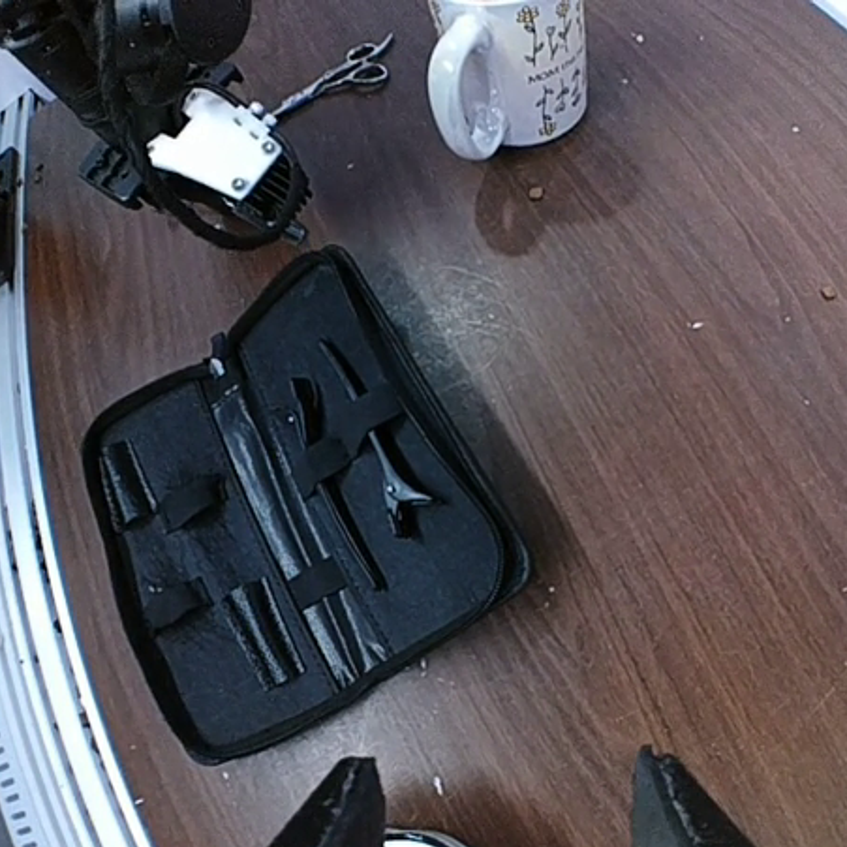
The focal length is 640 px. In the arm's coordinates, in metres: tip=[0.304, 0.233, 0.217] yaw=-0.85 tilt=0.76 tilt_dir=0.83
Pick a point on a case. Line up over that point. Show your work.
Case: pixel (305, 526)
Where the gripper would land: (549, 704)
Offset right in the image ≈ -0.122 m
Offset up in the image ≈ 0.088 m
Image right, in the arm's axes = (cos(yaw), sin(yaw)) = (cos(-0.85), sin(-0.85)) = (0.660, -0.751)
Image up, in the arm's axes = (-sin(yaw), cos(yaw)) = (0.751, 0.660)
Move = offset right × image right + offset up × image up = -0.122 × (0.660, -0.751) + 0.088 × (0.751, 0.660) = (-0.014, 0.150) m
Goal = tip + move = (0.304, 0.233) + (-0.014, 0.150) = (0.290, 0.383) m
Length of the move = √((-0.014)² + 0.150²) = 0.151 m
Already lined up (within 0.02 m)? 0.151 ≥ 0.02, so no
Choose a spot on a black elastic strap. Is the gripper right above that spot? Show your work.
Black elastic strap: pixel (188, 502)
Where the gripper would land: (549, 704)
Offset right in the image ≈ -0.191 m
Offset up in the image ≈ 0.101 m
Image right, in the arm's axes = (cos(yaw), sin(yaw)) = (cos(-0.85), sin(-0.85)) = (0.660, -0.751)
Image up, in the arm's axes = (-sin(yaw), cos(yaw)) = (0.751, 0.660)
Move = offset right × image right + offset up × image up = -0.191 × (0.660, -0.751) + 0.101 × (0.751, 0.660) = (-0.050, 0.210) m
Goal = tip + move = (0.304, 0.233) + (-0.050, 0.210) = (0.254, 0.443) m
Length of the move = √((-0.050)² + 0.210²) = 0.216 m
Lined up (within 0.02 m)? 0.216 ≥ 0.02, so no
